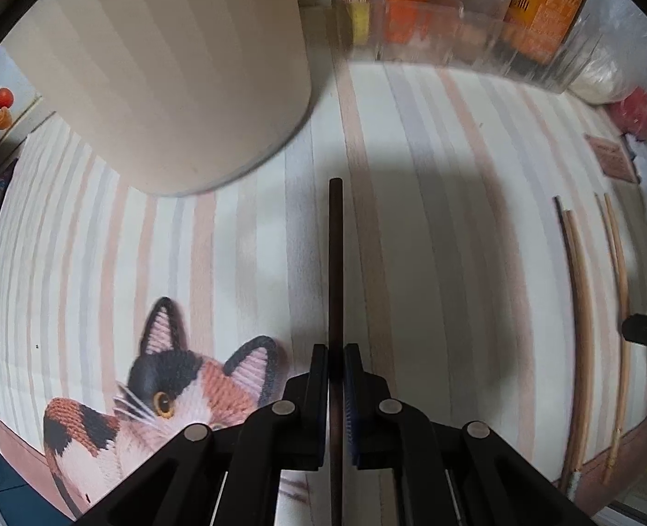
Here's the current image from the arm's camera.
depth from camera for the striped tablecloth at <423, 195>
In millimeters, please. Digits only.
147

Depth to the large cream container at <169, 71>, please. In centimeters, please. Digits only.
8.3

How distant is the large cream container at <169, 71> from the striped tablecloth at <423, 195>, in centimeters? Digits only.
14.1

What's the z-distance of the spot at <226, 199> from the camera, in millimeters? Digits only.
156

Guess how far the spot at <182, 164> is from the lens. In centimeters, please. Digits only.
13.5

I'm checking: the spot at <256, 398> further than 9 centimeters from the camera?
Yes

